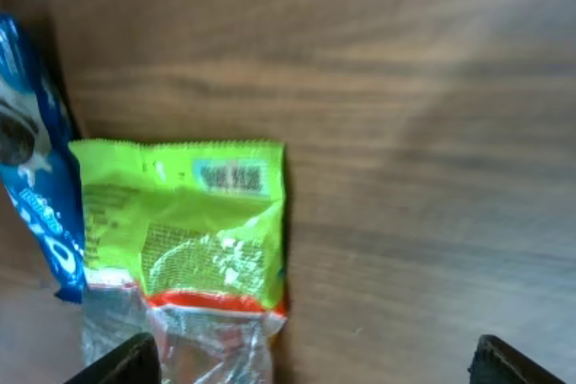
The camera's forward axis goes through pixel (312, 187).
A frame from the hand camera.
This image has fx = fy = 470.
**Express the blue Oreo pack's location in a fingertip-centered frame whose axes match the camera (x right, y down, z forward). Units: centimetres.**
[-15.9, -7.7, 15.7]

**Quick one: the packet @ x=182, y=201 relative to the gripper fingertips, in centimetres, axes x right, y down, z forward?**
[-6.2, -2.8, 13.1]

